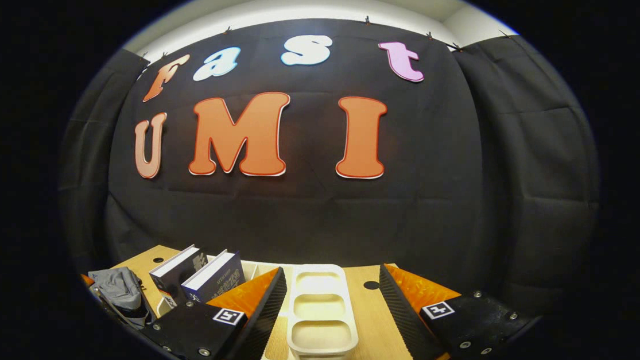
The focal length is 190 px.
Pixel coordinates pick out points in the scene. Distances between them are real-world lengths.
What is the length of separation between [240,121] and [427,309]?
64.5 centimetres

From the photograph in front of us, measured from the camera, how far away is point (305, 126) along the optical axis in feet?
1.813

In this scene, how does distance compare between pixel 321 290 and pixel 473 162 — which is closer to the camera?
pixel 321 290

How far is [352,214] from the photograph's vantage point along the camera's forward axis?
596 millimetres

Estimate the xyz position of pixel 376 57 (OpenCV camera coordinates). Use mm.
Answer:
(209, -545, 541)

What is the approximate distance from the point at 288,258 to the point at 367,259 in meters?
0.298

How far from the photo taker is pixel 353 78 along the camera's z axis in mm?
544

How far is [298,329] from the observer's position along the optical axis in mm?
174

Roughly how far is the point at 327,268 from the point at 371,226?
0.325 meters

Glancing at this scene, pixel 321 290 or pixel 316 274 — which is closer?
pixel 321 290

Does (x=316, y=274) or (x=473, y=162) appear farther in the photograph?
(x=473, y=162)

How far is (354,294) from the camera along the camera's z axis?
0.434 metres

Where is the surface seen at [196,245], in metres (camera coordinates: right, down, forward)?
(-0.528, 0.300, 0.606)

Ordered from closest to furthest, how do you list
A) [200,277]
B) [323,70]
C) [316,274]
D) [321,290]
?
[200,277], [321,290], [316,274], [323,70]

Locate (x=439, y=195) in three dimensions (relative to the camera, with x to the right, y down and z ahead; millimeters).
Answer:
(447, 59, 589)

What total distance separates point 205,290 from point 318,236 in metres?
0.465

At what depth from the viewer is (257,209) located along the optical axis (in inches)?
23.13

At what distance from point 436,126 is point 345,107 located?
1.151ft

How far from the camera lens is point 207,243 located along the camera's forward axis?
23.92 inches

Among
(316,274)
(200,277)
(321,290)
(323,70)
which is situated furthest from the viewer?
(323,70)

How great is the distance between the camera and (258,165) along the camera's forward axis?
22.12 inches

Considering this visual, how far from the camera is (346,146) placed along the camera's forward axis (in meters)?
0.564

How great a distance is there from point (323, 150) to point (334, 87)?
250 millimetres
